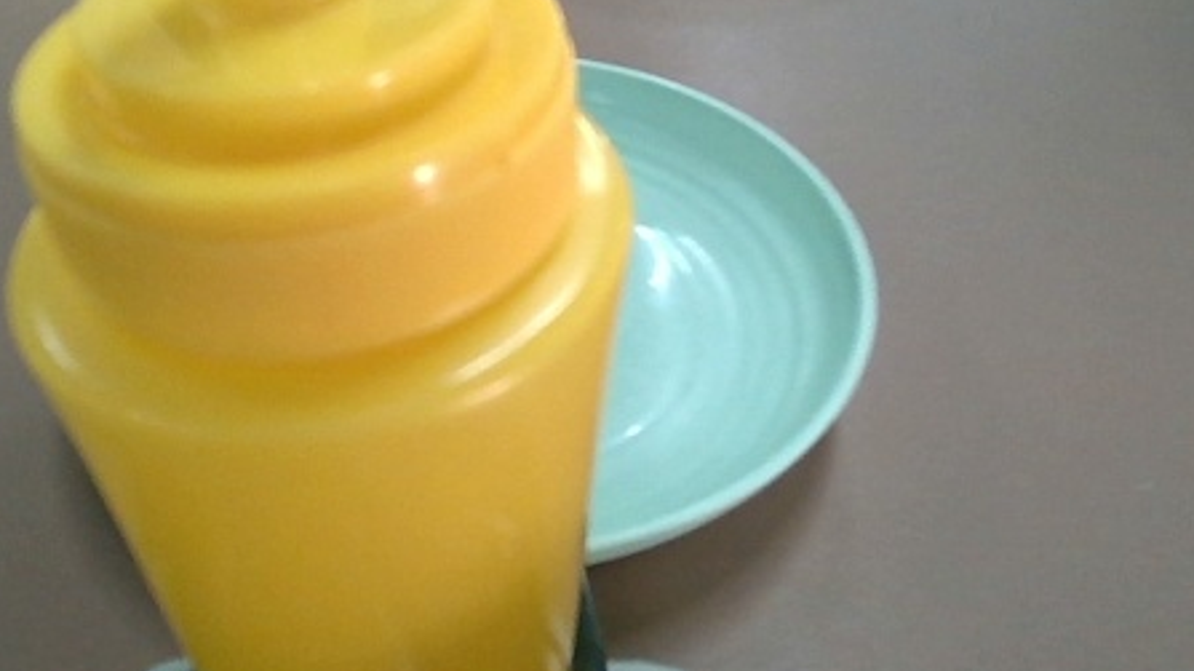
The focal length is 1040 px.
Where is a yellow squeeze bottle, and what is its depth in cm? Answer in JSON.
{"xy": [324, 247], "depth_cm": 6.8}
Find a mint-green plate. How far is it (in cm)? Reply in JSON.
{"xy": [751, 295], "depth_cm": 28.1}
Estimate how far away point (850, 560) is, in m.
0.228
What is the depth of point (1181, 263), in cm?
31.0
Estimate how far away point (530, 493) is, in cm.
8.4
